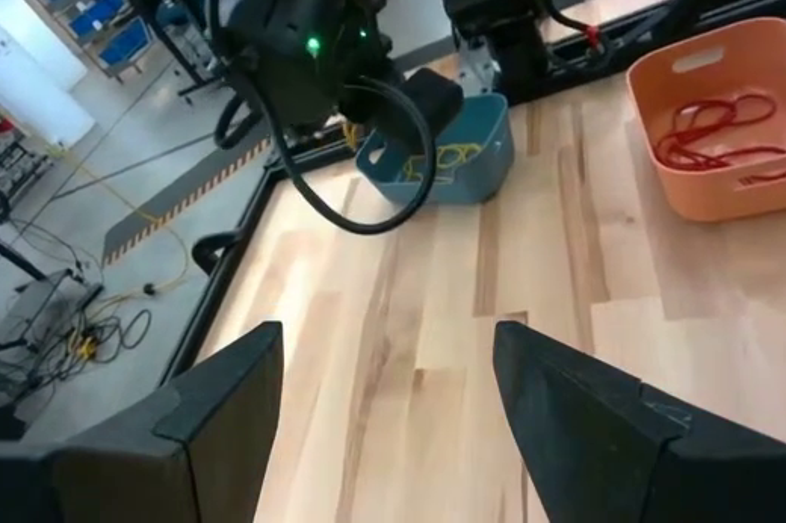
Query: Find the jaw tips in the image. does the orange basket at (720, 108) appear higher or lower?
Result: higher
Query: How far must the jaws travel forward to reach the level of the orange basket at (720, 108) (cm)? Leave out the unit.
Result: 31.8
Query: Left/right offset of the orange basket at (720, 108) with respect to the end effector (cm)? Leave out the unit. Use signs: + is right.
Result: 29.5
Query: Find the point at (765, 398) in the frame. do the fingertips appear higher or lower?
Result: higher
